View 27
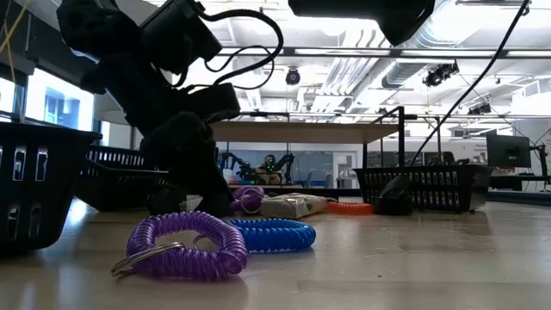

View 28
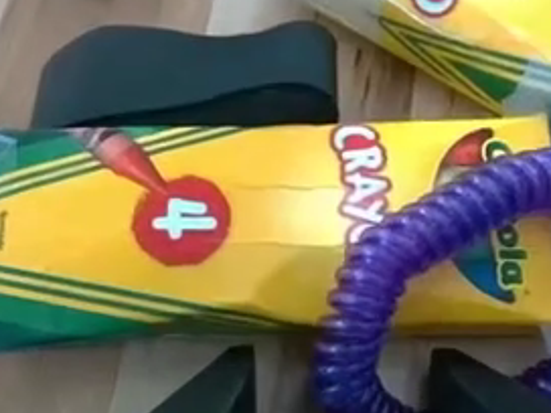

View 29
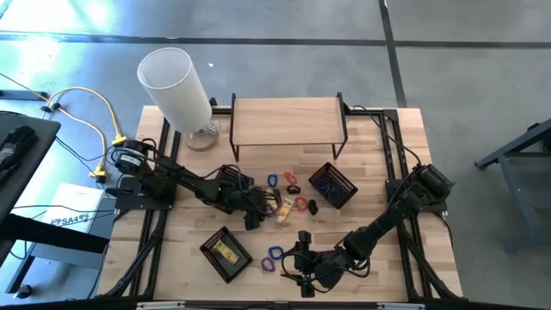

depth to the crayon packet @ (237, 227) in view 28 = 101 millimeters.
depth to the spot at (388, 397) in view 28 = 100 millimeters.
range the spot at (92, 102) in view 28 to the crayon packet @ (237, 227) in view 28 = 36 millimeters.
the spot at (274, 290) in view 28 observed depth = 99 millimeters.
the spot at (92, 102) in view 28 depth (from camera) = 116 millimeters.
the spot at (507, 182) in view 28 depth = 95 millimeters.
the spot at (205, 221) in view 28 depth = 102 millimeters.
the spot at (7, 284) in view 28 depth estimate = 100 millimeters.
